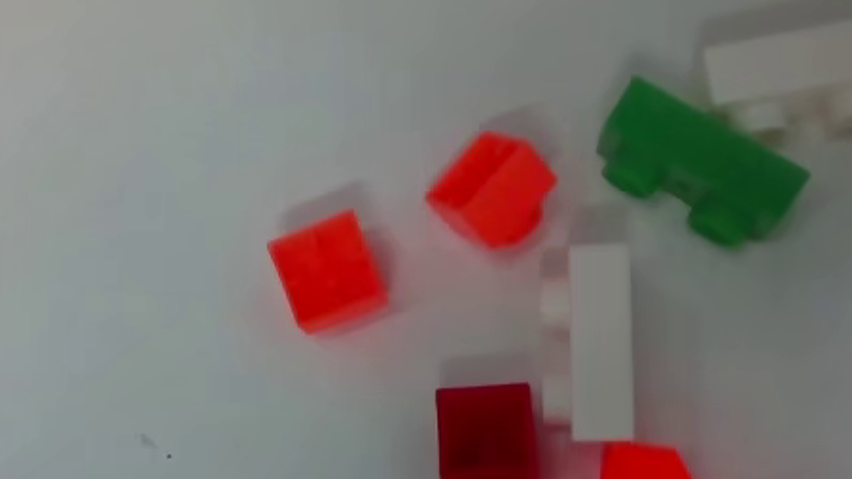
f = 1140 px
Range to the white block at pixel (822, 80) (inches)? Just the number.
7.1
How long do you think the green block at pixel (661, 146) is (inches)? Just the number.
1.2
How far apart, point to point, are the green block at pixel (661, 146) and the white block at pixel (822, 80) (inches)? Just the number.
1.0
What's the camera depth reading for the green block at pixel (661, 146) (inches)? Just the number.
7.2
